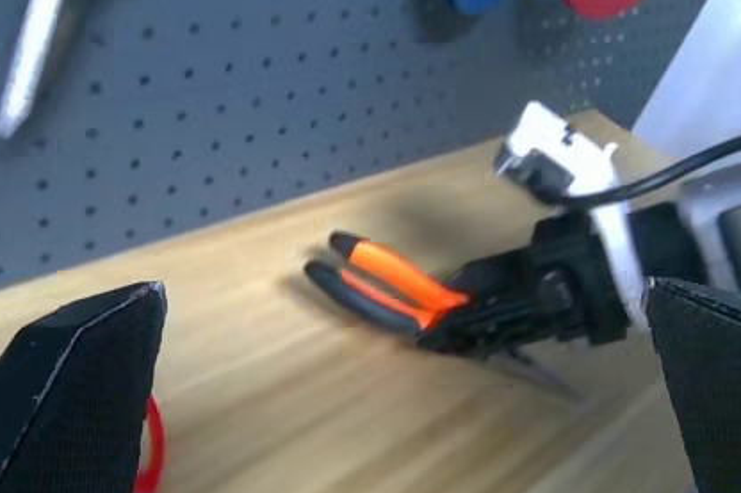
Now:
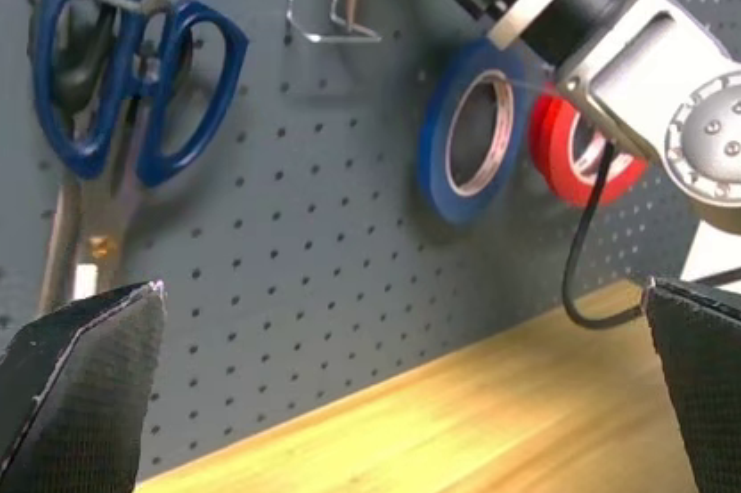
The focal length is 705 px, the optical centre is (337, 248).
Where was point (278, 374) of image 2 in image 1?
[261, 158]
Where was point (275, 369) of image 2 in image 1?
[258, 151]
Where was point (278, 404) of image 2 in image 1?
[256, 190]
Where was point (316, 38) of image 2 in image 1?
out of view
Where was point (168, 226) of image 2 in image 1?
out of view
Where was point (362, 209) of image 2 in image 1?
out of view
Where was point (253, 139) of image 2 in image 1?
out of view
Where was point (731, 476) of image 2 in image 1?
on the gripper
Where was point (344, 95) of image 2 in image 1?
out of view
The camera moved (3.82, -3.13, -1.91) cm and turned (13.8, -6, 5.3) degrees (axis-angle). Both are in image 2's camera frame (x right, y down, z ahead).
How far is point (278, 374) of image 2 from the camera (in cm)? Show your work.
In image 1: (261, 158)
Lens distortion: small
With the camera's turn undone = (261, 158) rotated by (-13.8, 6, -5.3) degrees = (335, 333)
Parallax in x = 335 - 278 = 57 px
Pixels from centre = 335 - 337 = -2 px
Depth = (focal length * move right - pixels from centre * move ahead) / parallax = (705 * 3.82 - (-2) * (-1.91)) / 57 = (2693.1 - 3.82) / 57 = 2689.28 / 57 = 47.2 cm
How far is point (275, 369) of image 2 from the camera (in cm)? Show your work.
In image 1: (258, 151)
Lens distortion: small
With the camera's turn undone = (258, 151) rotated by (-13.8, 6, -5.3) degrees = (332, 326)
Parallax in x = 332 - 275 = 57 px
Pixels from centre = 332 - 337 = -5 px
Depth = (focal length * move right - pixels from centre * move ahead) / parallax = (705 * 3.82 - (-5) * (-1.91)) / 57 = (2693.1 - 9.55) / 57 = 2683.55 / 57 = 47.1 cm
